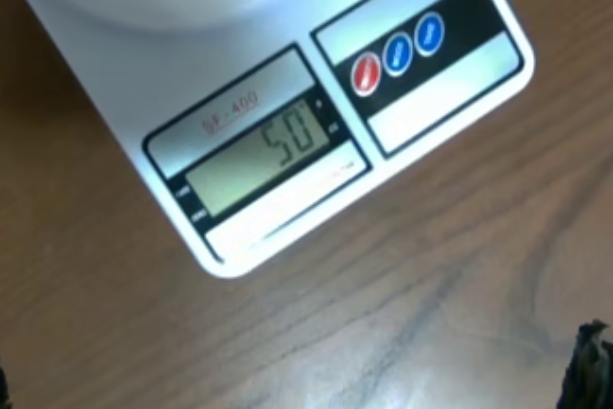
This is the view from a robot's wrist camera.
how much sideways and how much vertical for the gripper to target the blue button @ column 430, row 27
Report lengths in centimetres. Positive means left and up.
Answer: (-5.4, 1.5)
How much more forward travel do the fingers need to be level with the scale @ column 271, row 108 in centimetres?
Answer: 13.8
